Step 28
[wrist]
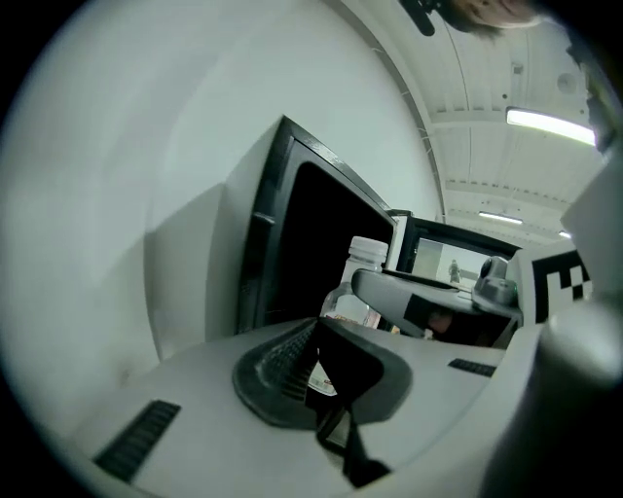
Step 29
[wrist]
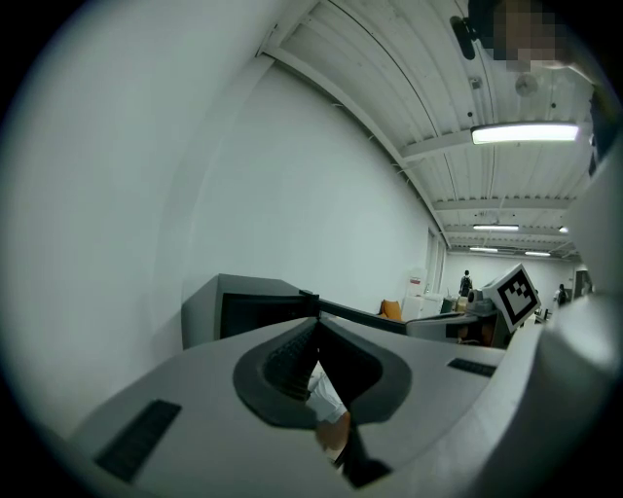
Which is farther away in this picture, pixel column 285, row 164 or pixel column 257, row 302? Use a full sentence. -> Ranking pixel column 285, row 164 and pixel column 257, row 302 by depth, the farther comes out as pixel column 285, row 164.
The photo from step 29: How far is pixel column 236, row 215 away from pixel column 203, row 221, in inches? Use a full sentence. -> The distance of pixel column 236, row 215 from pixel column 203, row 221 is about 6.8 inches.
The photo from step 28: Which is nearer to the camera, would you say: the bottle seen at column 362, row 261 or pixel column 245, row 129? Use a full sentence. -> Between the bottle seen at column 362, row 261 and pixel column 245, row 129, the lens is nearest to the bottle seen at column 362, row 261.
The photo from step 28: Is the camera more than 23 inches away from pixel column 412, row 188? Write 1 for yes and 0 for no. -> 1
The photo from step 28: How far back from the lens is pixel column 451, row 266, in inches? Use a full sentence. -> The depth of pixel column 451, row 266 is 11.8 inches.
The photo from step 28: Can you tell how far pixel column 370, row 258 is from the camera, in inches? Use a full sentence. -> The photo places pixel column 370, row 258 at a depth of 5.8 inches.
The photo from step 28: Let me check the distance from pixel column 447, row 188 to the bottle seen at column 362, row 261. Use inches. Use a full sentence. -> The 3D distance between pixel column 447, row 188 and the bottle seen at column 362, row 261 comes to 155.2 inches.
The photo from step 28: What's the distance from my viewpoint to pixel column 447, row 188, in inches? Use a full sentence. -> Measured from the camera, pixel column 447, row 188 is 97.9 inches away.
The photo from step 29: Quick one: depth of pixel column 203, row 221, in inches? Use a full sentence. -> The distance from the camera to pixel column 203, row 221 is 25.1 inches.
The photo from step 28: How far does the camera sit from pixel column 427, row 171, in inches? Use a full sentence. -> The depth of pixel column 427, row 171 is 73.0 inches.
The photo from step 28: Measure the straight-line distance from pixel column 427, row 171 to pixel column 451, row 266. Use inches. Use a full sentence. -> Measured point to point, pixel column 427, row 171 and pixel column 451, row 266 are 96.9 inches apart.
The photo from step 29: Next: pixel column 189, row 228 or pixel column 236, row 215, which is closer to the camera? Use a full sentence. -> Of pixel column 189, row 228 and pixel column 236, row 215, the one in front from the camera's view is pixel column 189, row 228.
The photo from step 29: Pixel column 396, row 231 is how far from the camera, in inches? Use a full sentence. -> Along the camera's viewing axis, pixel column 396, row 231 is 75.0 inches out.
